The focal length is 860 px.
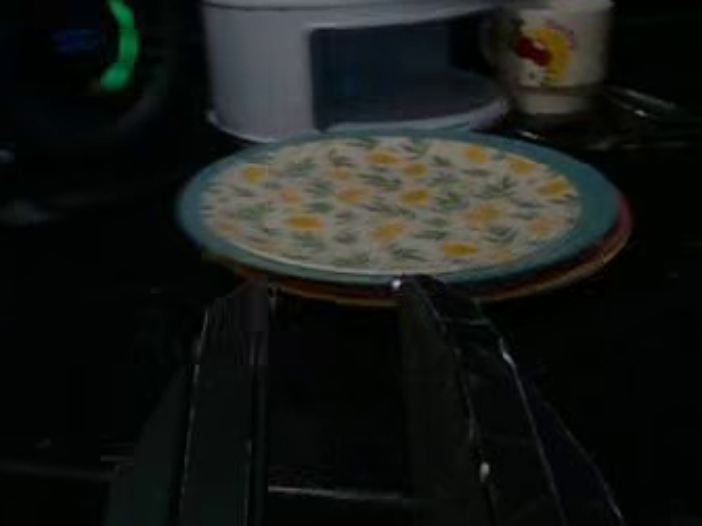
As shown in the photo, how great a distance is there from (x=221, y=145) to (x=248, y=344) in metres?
0.538

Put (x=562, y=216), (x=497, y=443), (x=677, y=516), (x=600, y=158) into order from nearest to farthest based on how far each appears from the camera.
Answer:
(x=497, y=443)
(x=677, y=516)
(x=562, y=216)
(x=600, y=158)

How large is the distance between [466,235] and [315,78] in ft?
0.662

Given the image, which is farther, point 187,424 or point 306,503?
point 306,503

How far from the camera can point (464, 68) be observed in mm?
719

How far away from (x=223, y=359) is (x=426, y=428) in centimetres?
2.3

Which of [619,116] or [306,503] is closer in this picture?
[306,503]

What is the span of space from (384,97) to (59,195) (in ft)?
0.856

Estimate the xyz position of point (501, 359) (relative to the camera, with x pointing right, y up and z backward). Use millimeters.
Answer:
(15, -10, -89)

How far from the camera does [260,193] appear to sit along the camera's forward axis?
1.487ft

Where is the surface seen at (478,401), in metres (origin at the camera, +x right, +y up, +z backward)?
(0.012, -0.013, -0.083)

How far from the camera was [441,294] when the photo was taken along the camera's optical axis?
0.330ft

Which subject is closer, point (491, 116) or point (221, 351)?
point (221, 351)

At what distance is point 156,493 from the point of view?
7.3 centimetres

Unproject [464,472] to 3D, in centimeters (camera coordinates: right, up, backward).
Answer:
(1.0, -1.9, -7.9)

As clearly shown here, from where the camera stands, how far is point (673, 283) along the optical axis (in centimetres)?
39.2

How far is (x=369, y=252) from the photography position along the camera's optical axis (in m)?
0.390

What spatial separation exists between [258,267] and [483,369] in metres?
0.284

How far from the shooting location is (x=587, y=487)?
0.077 m

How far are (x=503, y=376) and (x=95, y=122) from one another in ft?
1.503

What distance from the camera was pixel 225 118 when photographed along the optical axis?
0.615 metres

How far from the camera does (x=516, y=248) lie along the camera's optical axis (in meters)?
0.387

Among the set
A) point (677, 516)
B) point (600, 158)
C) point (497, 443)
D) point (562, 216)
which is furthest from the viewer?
point (600, 158)
